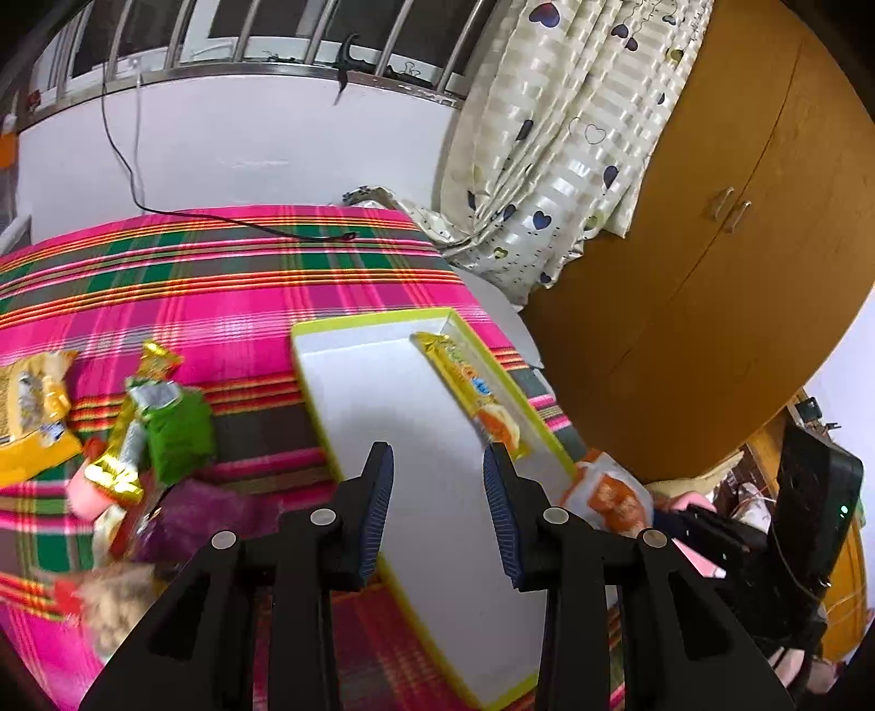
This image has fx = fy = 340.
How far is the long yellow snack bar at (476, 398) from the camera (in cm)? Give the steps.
Physical span ≈ 13.5 cm
Endpoints: (425, 332), (521, 456)
Span in the image = √((521 − 425)² + (456 − 332)²) = 157 px
Depth = focal length × physical span ÷ span in the image = 340 × 13.5 ÷ 157 = 29.2 cm
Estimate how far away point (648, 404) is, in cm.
77.9
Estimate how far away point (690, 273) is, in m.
0.626
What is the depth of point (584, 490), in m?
0.160
